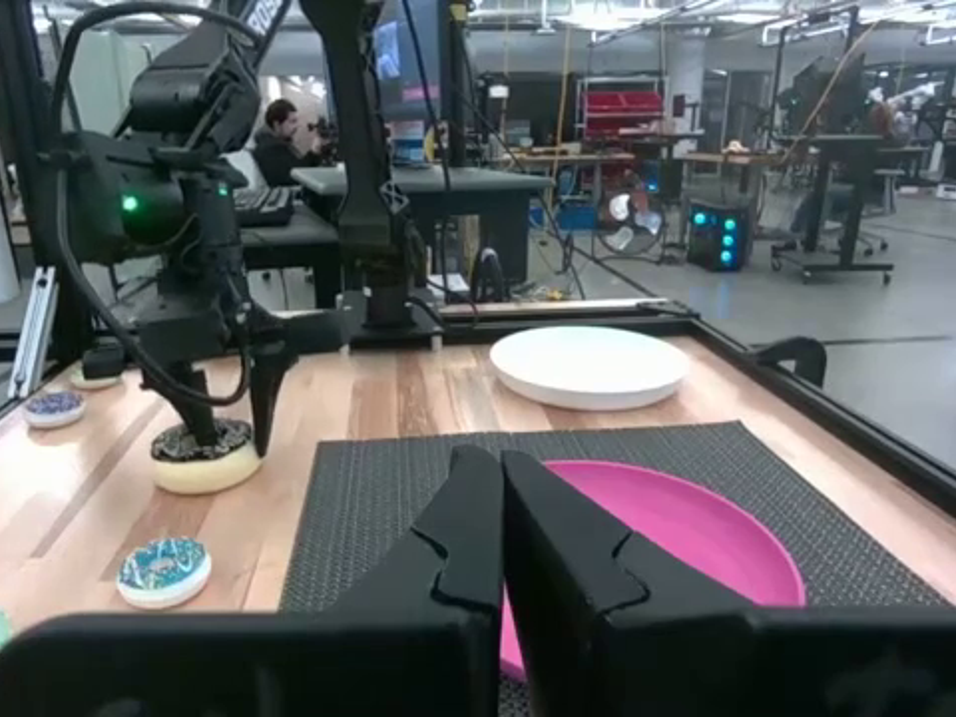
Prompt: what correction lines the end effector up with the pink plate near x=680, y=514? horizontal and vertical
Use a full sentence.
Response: Centering the claw on the pink plate near x=680, y=514 means moving it 13.8 cm right and 17.2 cm down.

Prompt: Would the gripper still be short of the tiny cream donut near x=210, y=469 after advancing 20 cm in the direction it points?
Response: yes

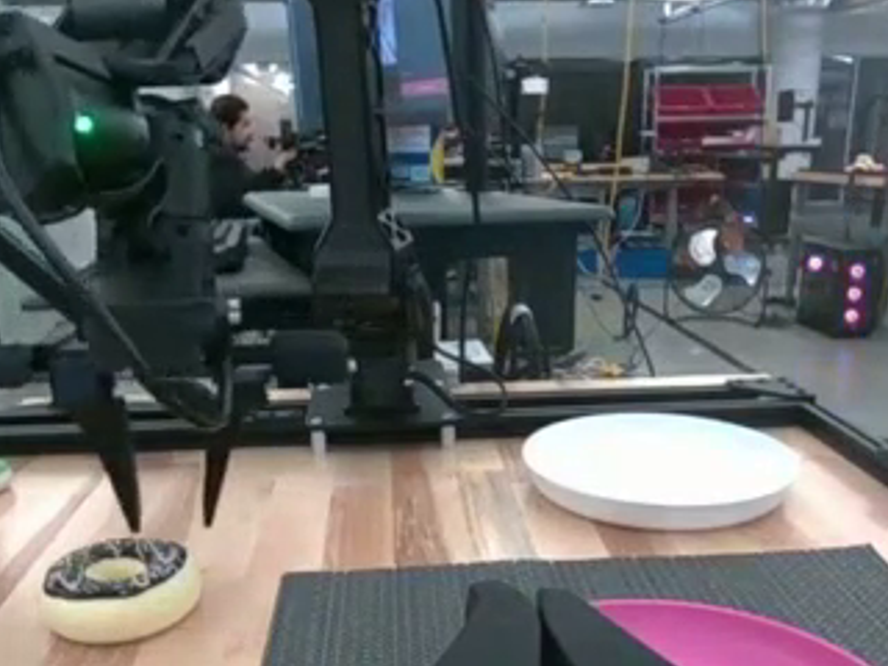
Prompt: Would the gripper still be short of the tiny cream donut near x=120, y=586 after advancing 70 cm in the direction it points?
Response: no

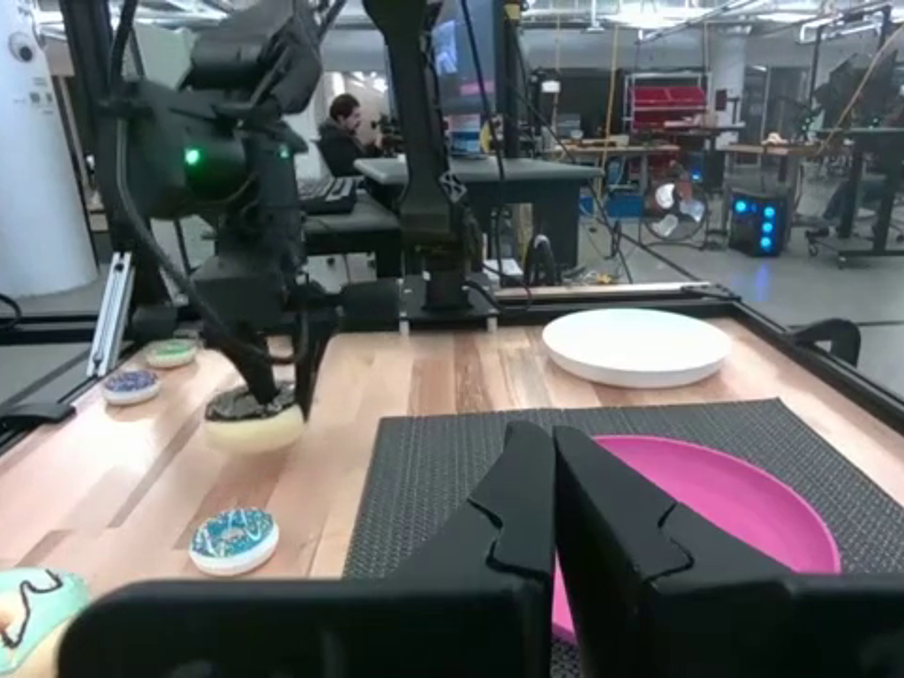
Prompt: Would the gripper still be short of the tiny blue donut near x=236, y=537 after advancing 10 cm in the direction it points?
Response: yes

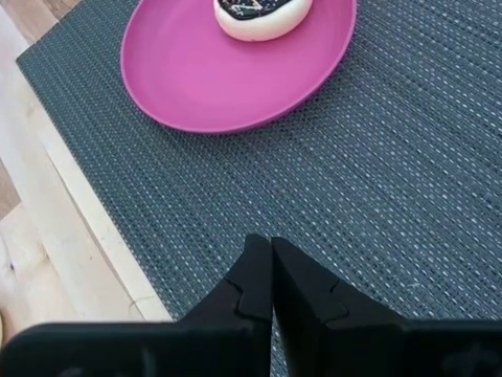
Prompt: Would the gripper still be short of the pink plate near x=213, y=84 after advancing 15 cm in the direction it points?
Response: yes

